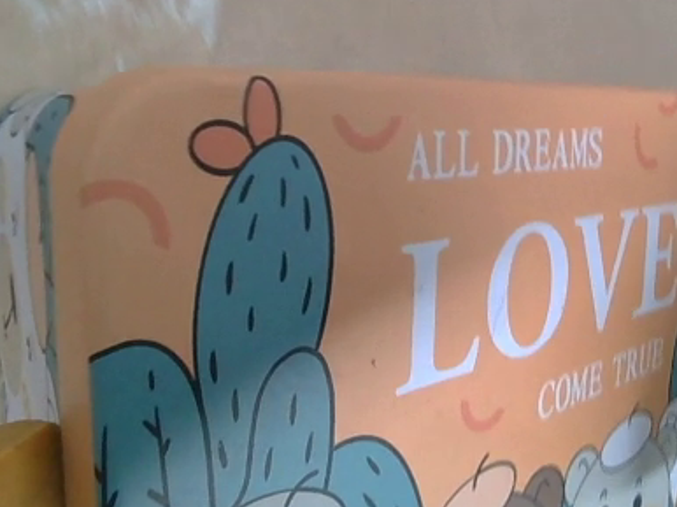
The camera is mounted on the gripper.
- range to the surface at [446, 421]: 12 centimeters
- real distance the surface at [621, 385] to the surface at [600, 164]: 5 centimeters
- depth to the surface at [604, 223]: 13 centimeters
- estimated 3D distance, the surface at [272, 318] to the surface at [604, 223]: 7 centimeters
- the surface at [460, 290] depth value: 11 centimeters
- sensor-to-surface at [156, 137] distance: 8 centimeters
